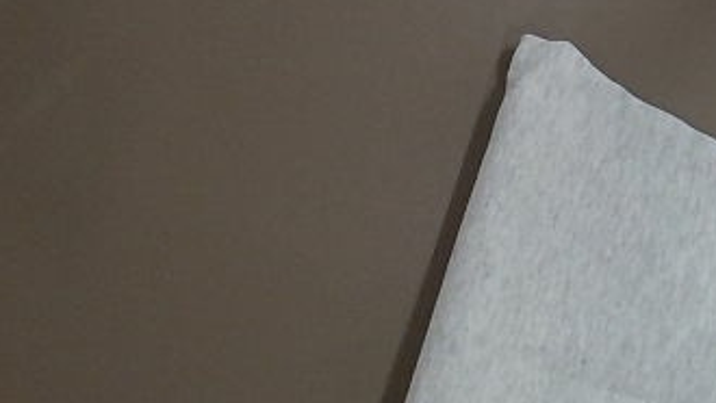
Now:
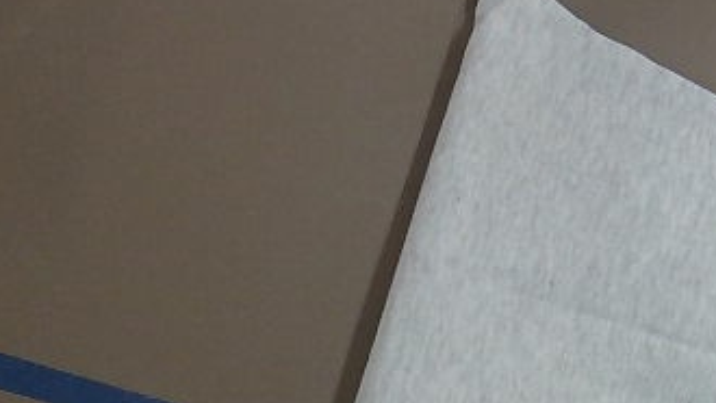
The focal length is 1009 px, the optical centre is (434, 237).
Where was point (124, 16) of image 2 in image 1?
[145, 86]
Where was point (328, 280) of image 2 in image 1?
[351, 361]
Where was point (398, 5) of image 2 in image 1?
[428, 70]
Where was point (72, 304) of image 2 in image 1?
[85, 390]
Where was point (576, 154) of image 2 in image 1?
[610, 224]
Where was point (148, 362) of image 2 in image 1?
out of view
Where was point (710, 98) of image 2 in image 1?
out of view
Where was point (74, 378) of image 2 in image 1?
out of view
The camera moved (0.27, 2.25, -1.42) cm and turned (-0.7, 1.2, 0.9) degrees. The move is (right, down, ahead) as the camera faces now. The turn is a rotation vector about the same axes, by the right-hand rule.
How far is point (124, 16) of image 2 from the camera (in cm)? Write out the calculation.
Match in image 1: (145, 86)
Lens distortion: small
Corrected for the turn = (145, 86) rotated by (0.7, -1.2, -0.9) degrees = (119, 77)
Shift in y = 77 - 16 = 61 px
Pixels from centre = 77 - 237 = -160 px
Depth = (focal length × move down - pixels from centre × move ahead) / shift = (1009 × 2.25 - (-160) × (-1.42)) / 61 = (2270.25 - 227.2) / 61 = 2043.05 / 61 = 33.5 cm
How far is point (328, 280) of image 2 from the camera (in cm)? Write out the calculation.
Match in image 1: (351, 361)
Lens distortion: small
Corrected for the turn = (351, 361) rotated by (0.7, -1.2, -0.9) degrees = (332, 350)
Shift in y = 350 - 280 = 70 px
Pixels from centre = 350 - 237 = 113 px
Depth = (focal length × move down - pixels from centre × move ahead) / shift = (1009 × 2.25 - 113 × (-1.42)) / 70 = (2270.25 - (-160.46)) / 70 = 2430.71 / 70 = 34.7 cm
